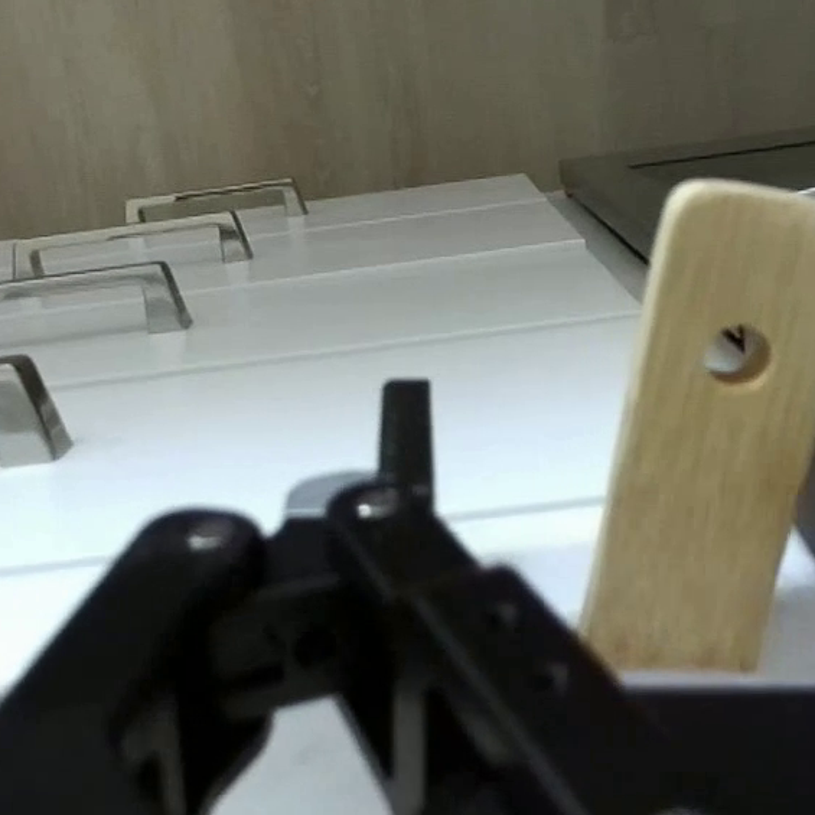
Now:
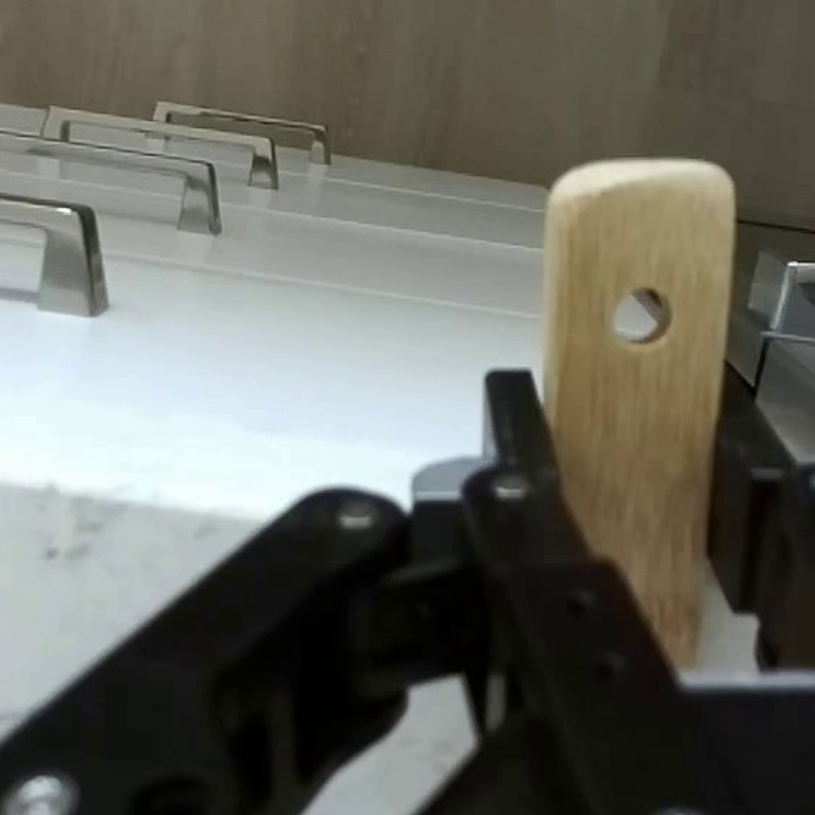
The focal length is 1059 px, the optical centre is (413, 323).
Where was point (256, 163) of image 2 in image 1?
[225, 239]
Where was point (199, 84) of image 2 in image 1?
[168, 167]
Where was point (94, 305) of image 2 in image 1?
[54, 449]
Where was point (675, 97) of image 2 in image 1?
[630, 47]
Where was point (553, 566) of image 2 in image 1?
on the gripper
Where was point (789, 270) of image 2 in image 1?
hidden
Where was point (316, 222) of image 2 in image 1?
[289, 283]
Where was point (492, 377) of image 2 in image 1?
moved
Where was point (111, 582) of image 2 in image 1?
hidden
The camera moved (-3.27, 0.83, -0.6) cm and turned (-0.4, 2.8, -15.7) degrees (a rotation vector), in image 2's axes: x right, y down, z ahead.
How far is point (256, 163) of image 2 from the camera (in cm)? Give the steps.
In image 1: (225, 239)
Lens distortion: small
Corrected for the turn = (225, 239) rotated by (0.4, -2.8, 15.7) degrees = (203, 176)
Shift in x = 203 − 256 = -53 px
Pixels from centre = 203 − 413 = -210 px
Depth = (focal length × move right − pixels from centre × move ahead) ÷ shift = (1059 × (-3.27) − (-210) × (-0.6)) ÷ (-53) = (-3462.93 − 126) ÷ (-53) = -3588.93 ÷ (-53) = 67.7 cm
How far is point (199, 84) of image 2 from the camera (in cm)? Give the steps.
In image 1: (168, 167)
Lens distortion: small
Corrected for the turn = (168, 167) rotated by (0.4, -2.8, 15.7) degrees = (166, 89)
Shift in x = 166 − 199 = -33 px
Pixels from centre = 166 − 413 = -247 px
Depth = (focal length × move right − pixels from centre × move ahead) ÷ shift = (1059 × (-3.27) − (-247) × (-0.6)) ÷ (-33) = (-3462.93 − 148.2) ÷ (-33) = -3611.13 ÷ (-33) = 109.4 cm
